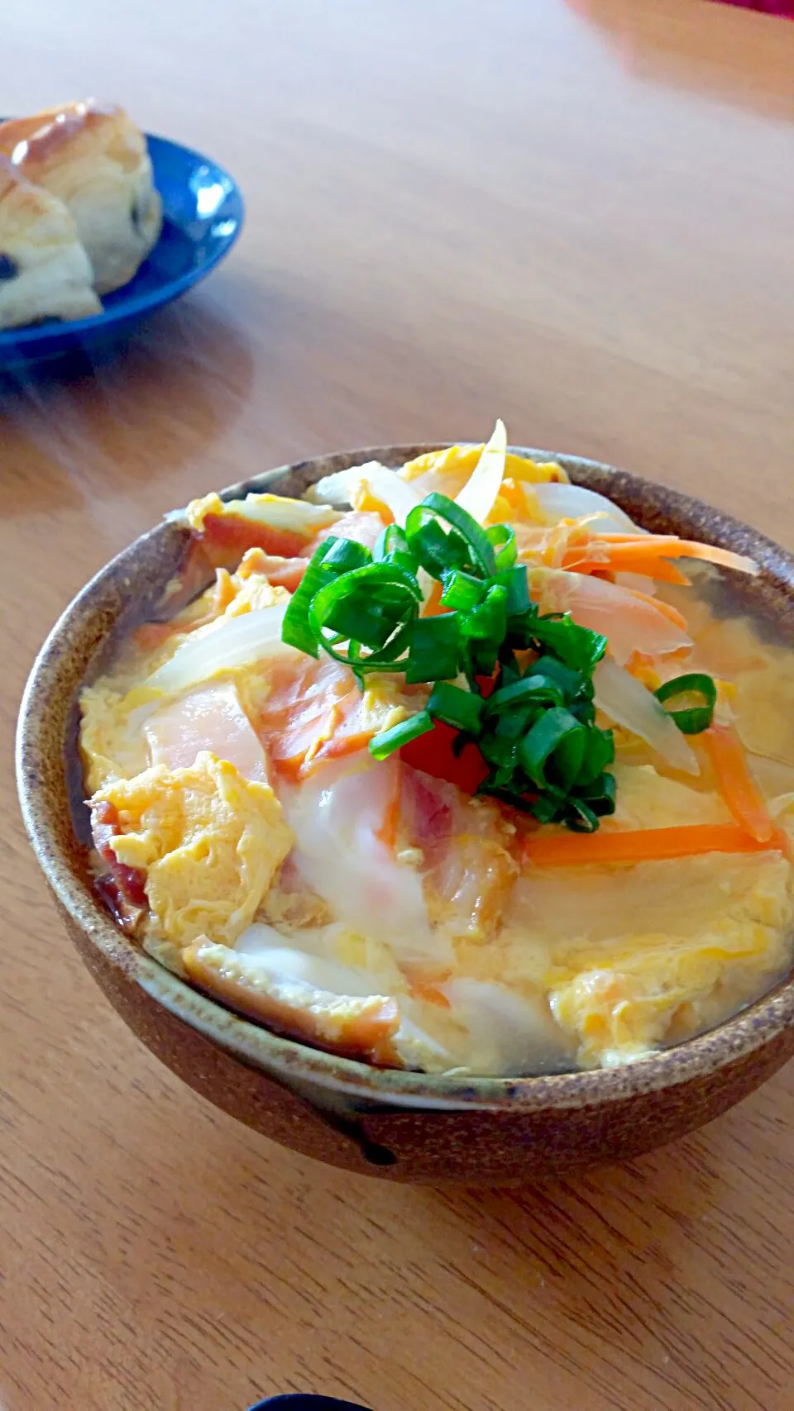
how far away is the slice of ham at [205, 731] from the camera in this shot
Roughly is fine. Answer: The camera is 28cm from the slice of ham at [205, 731].
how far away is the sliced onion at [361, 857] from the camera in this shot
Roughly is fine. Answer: The camera is 26cm from the sliced onion at [361, 857].
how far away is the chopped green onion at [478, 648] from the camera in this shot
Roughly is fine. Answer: The camera is 27cm from the chopped green onion at [478, 648].
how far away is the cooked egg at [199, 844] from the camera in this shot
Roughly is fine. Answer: The camera is 26cm from the cooked egg at [199, 844].
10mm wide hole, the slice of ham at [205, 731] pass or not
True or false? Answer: false
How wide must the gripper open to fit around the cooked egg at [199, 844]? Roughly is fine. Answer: Somewhere near 3cm.
